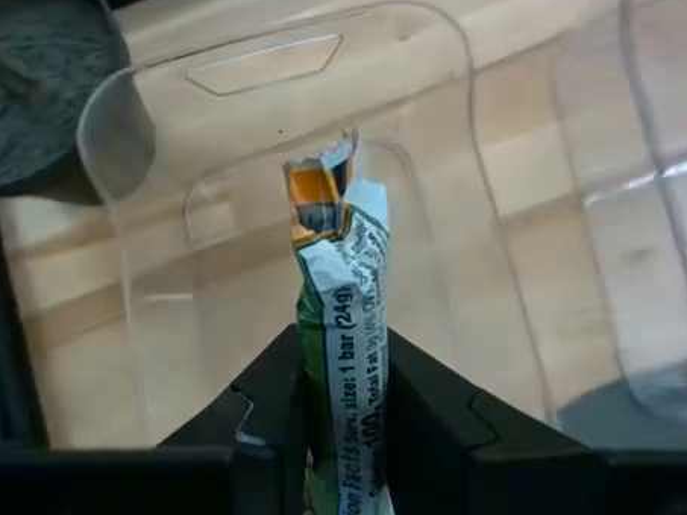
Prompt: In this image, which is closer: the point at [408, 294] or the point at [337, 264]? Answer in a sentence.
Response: The point at [337, 264] sits closer.

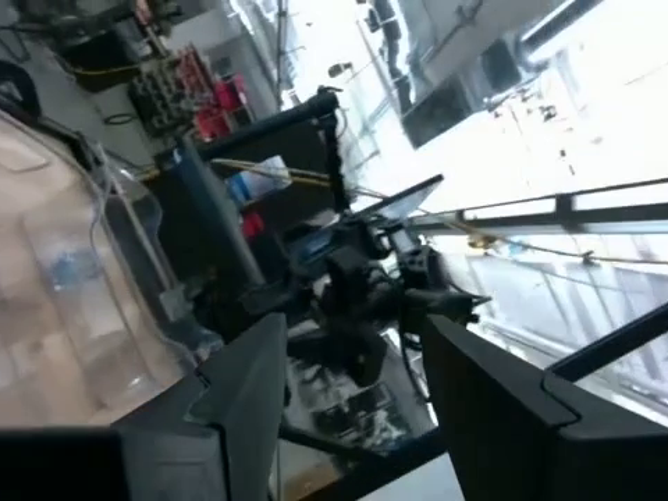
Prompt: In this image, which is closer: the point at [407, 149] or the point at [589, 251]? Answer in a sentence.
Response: The point at [589, 251] sits closer.

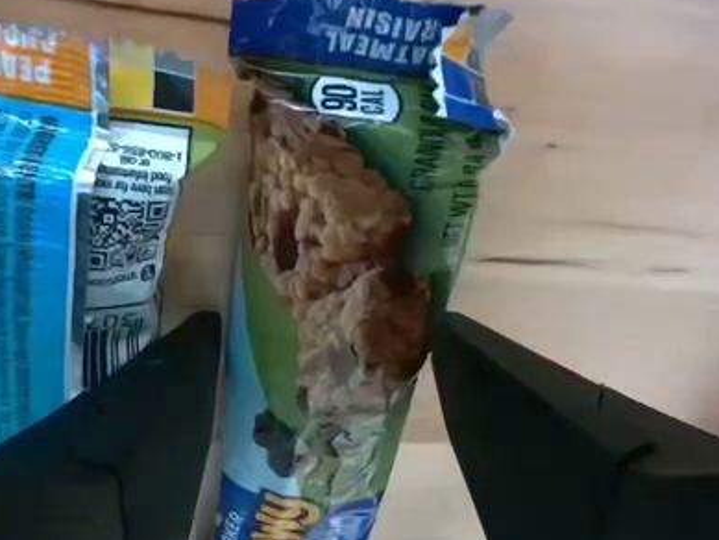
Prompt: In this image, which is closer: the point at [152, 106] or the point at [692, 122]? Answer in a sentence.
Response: The point at [152, 106] sits closer.

